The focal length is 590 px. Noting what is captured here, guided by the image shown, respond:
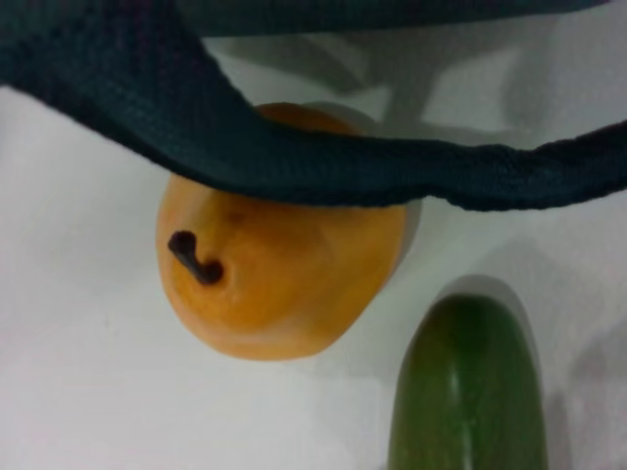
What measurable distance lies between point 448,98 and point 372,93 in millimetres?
24

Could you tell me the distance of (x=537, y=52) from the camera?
185mm

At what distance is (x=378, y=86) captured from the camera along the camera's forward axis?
0.194 metres

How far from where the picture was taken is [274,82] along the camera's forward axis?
19.9 centimetres

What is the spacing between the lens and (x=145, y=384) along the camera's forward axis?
0.736 feet

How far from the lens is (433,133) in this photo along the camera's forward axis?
19.2 centimetres

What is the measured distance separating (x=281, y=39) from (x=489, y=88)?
0.070m

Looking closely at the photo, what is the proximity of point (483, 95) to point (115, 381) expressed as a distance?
168 mm

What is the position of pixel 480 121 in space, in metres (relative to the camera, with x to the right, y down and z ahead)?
(0.051, -0.037, 0.189)

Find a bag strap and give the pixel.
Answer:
(294,147)

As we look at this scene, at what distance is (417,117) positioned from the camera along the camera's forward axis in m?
0.193

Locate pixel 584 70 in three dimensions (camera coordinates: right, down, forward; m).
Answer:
(0.081, -0.051, 0.183)

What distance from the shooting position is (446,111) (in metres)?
0.191

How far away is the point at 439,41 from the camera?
18.9 centimetres

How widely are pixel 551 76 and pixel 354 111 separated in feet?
0.202
